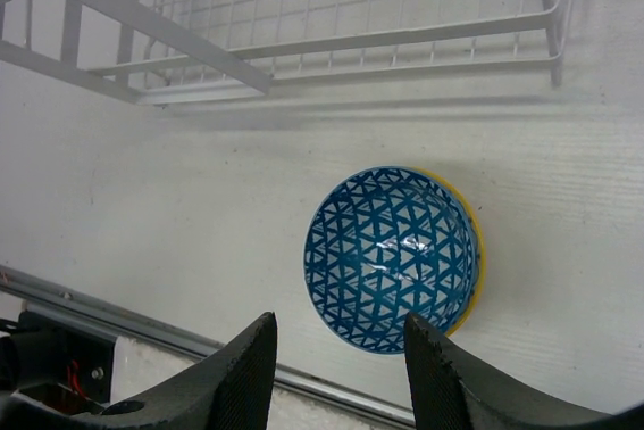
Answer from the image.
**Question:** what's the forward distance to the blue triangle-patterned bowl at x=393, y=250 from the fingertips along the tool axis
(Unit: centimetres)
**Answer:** 12.8cm

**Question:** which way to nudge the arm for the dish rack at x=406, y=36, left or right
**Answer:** right

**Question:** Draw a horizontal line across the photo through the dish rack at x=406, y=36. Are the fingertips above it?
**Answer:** no

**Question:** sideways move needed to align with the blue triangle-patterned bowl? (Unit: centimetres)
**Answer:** right 3.6cm

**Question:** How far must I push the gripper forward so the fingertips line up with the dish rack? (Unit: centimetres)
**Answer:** 16.0cm

